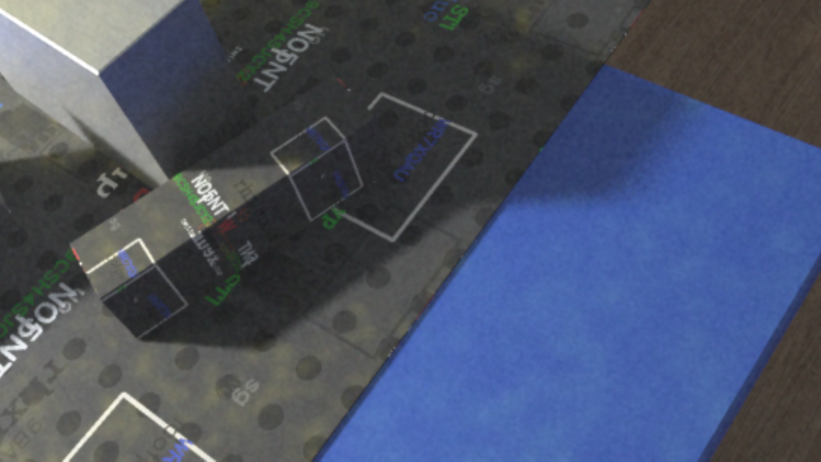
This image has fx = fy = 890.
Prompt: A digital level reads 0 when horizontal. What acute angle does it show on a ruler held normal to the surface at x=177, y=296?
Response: roughly 0 deg

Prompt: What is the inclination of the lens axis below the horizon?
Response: roughly 56 deg

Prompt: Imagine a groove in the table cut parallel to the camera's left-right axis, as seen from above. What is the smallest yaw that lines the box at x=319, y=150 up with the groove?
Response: roughly 35 deg

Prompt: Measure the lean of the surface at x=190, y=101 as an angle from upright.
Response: roughly 0 deg

